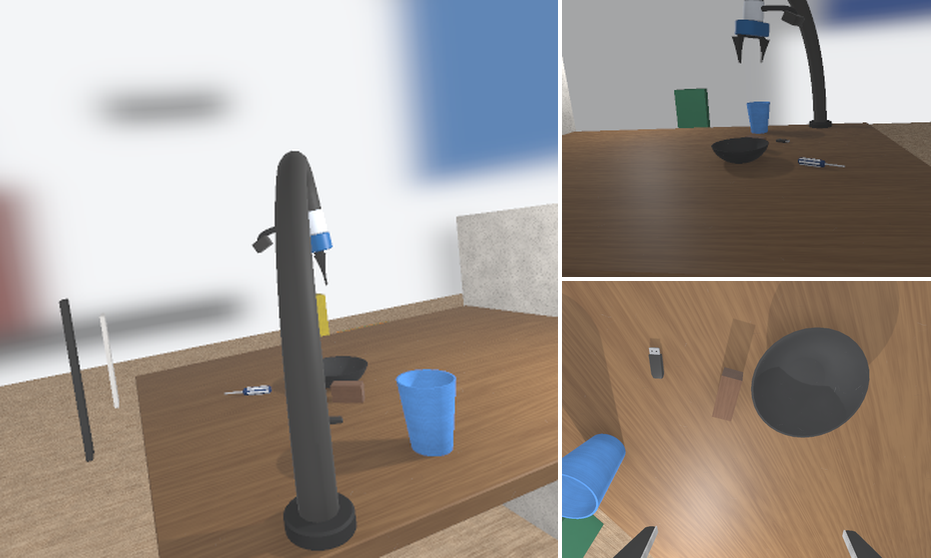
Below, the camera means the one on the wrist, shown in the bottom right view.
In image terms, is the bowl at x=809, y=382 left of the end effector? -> No
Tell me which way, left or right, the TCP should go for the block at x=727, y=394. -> Left
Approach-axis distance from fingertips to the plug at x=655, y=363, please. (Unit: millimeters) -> 242 millimeters
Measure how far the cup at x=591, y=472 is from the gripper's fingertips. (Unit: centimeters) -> 29.7 centimeters
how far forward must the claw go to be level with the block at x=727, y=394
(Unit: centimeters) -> 21.9 centimeters
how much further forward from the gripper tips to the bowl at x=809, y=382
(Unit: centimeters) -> 25.2 centimeters
